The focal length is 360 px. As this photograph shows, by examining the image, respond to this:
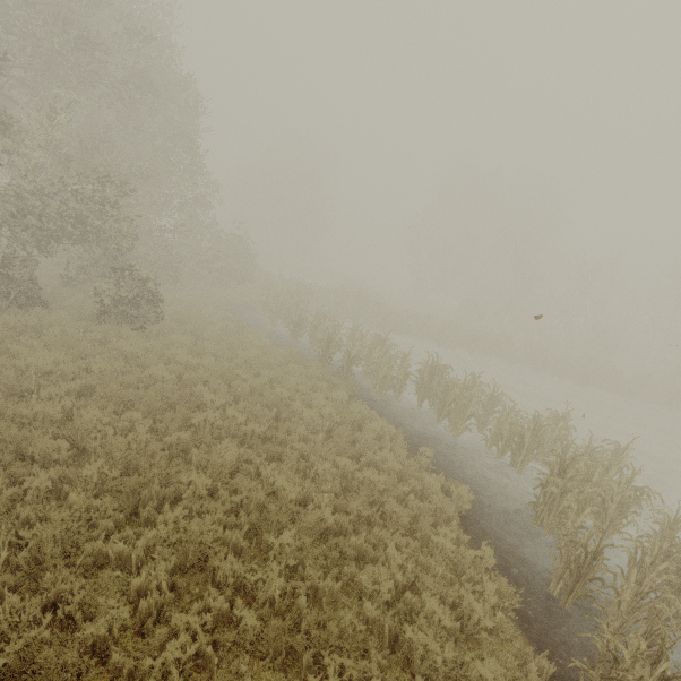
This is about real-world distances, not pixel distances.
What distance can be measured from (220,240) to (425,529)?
24397 millimetres

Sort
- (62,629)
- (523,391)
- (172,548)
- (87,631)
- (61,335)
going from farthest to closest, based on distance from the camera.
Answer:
(523,391), (61,335), (172,548), (62,629), (87,631)

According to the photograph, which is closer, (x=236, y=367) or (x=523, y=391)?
(x=236, y=367)

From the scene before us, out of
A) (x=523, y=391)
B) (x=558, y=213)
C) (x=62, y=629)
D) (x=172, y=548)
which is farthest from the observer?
(x=558, y=213)

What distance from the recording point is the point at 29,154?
987 centimetres

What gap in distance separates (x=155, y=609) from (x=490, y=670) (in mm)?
4240

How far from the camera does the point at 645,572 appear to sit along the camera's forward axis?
5408 millimetres

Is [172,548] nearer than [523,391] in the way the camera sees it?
Yes

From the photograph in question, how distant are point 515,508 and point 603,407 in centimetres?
1631

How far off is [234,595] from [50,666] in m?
2.06

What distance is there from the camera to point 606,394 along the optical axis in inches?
954

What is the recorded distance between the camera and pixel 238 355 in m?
13.5

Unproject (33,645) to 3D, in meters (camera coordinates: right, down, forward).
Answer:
(-2.97, 2.94, 3.37)

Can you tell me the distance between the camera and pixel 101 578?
4599 mm

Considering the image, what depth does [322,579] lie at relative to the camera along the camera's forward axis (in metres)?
5.32

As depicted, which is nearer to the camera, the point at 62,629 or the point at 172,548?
the point at 62,629

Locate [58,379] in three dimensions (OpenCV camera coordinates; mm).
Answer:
(-6663, 922, 8392)

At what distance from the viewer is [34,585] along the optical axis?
14.3 ft

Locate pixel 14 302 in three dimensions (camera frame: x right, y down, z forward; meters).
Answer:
(-11.16, -1.29, 12.18)

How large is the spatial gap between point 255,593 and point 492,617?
3460mm
